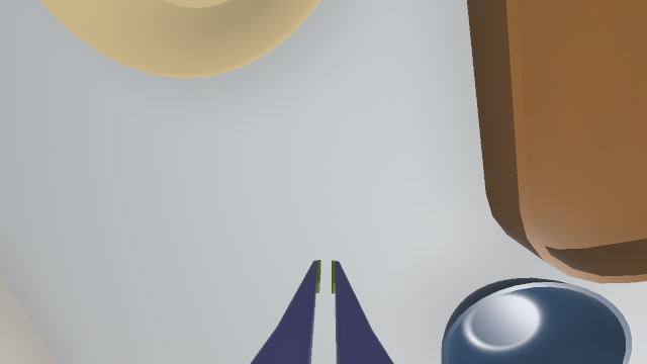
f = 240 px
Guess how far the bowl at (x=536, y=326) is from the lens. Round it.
That's 0.16 m.
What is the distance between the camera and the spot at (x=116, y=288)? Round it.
0.19 m, roughly.
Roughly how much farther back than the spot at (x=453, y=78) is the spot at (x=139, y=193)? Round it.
Something like 0.04 m.
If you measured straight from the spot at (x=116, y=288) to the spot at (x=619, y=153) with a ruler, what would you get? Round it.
~0.35 m
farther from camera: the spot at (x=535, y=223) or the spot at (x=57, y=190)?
I'd go with the spot at (x=57, y=190).
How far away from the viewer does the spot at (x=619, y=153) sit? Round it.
0.13 m, roughly.
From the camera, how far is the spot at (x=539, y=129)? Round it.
I'd say 0.13 m.
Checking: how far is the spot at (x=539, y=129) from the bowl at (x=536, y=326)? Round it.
0.14 m or so.
